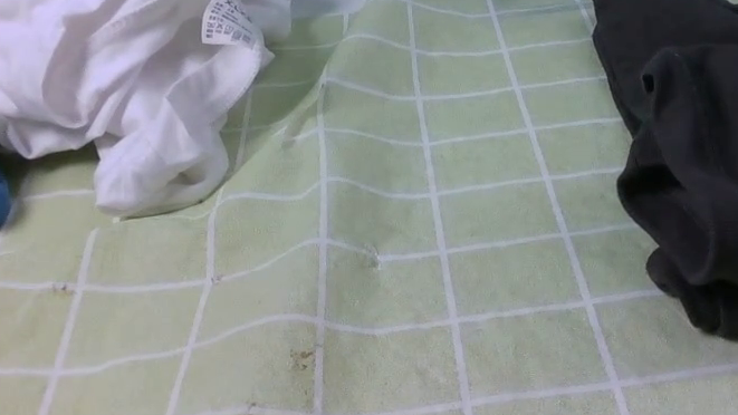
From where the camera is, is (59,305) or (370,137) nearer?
(59,305)

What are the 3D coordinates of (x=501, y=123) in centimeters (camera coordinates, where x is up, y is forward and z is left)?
(3.8, 45.4, -6.0)

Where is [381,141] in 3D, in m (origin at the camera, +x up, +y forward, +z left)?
(0.030, 0.447, -0.005)

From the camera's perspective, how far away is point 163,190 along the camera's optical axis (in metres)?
0.425

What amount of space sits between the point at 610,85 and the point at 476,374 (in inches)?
7.68

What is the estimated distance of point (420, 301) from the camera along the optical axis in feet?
1.189

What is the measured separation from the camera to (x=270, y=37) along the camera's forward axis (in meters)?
0.521

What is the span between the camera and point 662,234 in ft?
1.102

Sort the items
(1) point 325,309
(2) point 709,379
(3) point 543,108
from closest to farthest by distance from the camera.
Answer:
(2) point 709,379 → (1) point 325,309 → (3) point 543,108

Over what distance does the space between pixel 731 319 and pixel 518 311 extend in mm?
72

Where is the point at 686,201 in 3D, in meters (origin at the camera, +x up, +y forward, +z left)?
(0.002, 0.327, -0.105)

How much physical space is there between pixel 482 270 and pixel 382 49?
0.562 feet

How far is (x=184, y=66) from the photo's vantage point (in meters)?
0.456

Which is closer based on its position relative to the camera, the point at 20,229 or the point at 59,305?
the point at 59,305

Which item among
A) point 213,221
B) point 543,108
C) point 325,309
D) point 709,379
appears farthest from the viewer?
point 543,108

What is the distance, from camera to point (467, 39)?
0.522m

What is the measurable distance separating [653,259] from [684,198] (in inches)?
1.16

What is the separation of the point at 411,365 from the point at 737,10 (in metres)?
0.269

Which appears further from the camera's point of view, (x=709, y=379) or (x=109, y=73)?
(x=109, y=73)

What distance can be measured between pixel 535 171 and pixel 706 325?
0.374 feet

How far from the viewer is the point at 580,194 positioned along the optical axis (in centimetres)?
40.2

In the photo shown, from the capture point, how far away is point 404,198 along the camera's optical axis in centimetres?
41.5

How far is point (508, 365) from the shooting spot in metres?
0.331
